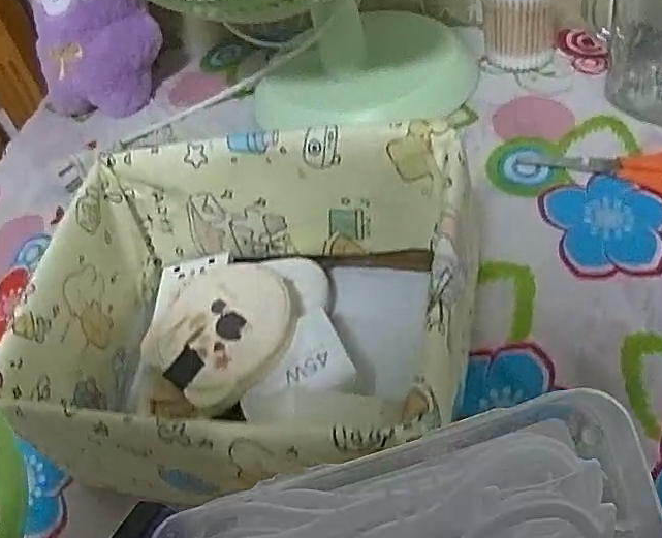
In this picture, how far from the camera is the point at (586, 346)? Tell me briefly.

The camera is 30.2 cm from the point at (586, 346).

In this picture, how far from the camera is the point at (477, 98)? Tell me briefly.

The camera is 44.8 cm from the point at (477, 98).

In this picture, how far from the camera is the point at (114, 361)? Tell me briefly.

The camera is 33.1 cm from the point at (114, 361).

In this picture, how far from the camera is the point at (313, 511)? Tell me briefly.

The camera is 10.8 cm from the point at (313, 511).

